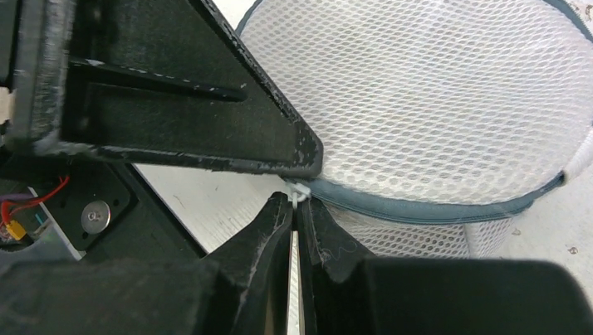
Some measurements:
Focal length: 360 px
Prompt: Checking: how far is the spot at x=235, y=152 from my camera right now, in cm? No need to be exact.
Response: Depth: 12 cm.

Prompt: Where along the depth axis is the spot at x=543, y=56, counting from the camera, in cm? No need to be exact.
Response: I'd estimate 14 cm.

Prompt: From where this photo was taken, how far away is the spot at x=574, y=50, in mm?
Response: About 142 mm from the camera.

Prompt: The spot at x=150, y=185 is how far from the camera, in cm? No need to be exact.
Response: 33 cm, roughly.

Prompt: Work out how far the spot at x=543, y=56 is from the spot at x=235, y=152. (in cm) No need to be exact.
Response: Somewhere around 13 cm.

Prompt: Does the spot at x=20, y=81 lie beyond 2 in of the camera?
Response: Yes

